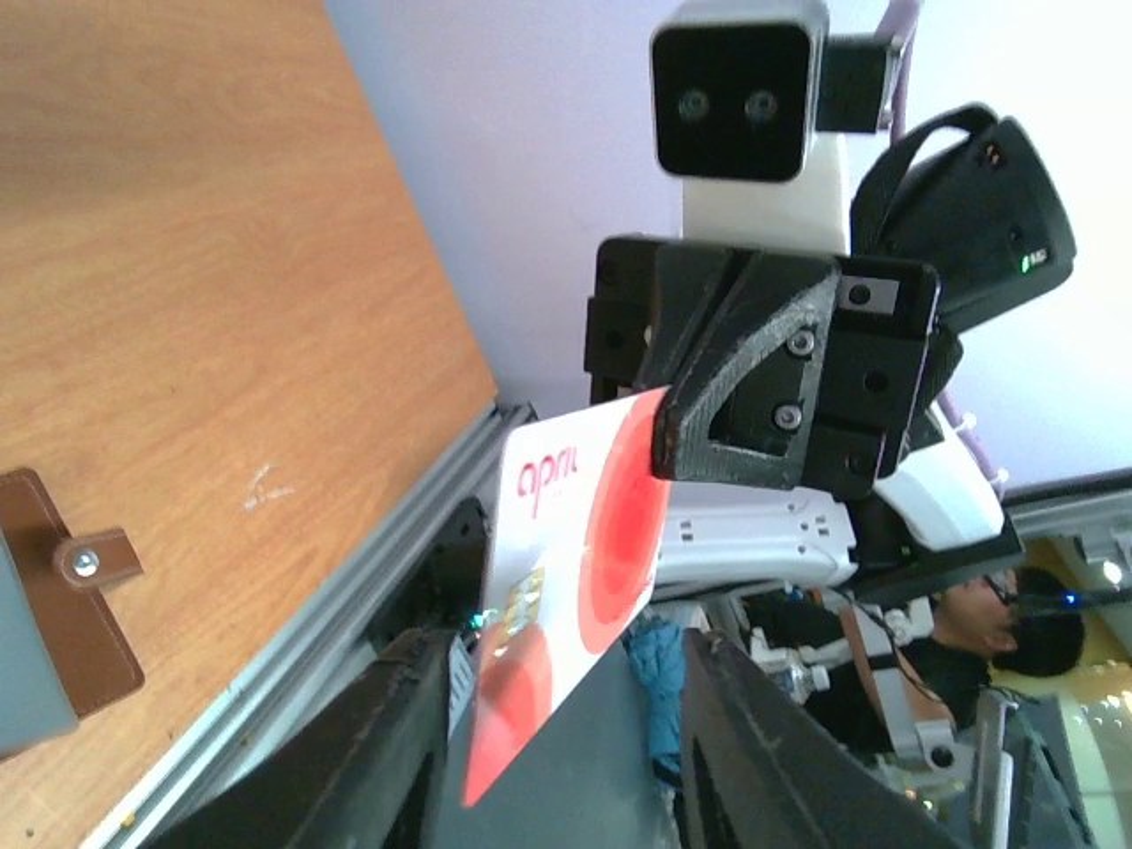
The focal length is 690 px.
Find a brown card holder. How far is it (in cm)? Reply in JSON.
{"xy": [64, 570], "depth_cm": 26.0}
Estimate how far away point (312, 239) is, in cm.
55.5
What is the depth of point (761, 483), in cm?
18.4
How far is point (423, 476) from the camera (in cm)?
60.9
